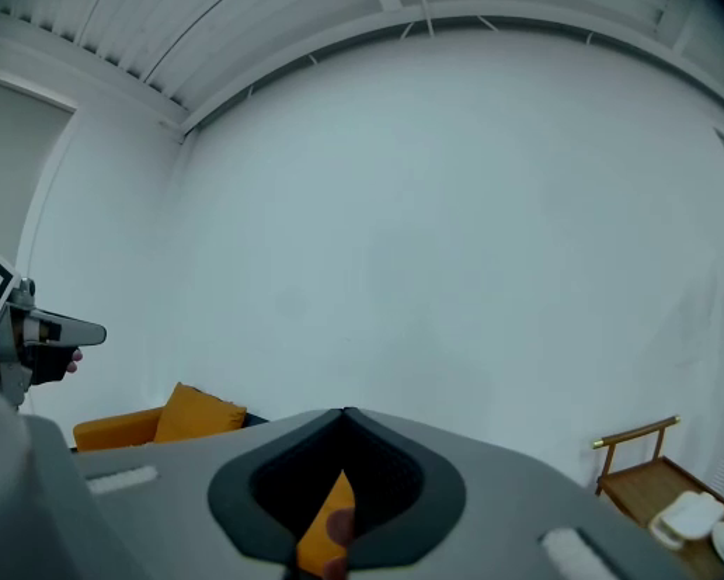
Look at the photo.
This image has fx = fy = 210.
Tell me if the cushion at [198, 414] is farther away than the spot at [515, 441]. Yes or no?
Yes.
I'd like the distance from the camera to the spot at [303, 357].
Around 74 centimetres.
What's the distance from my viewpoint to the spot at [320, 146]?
Around 95 centimetres.
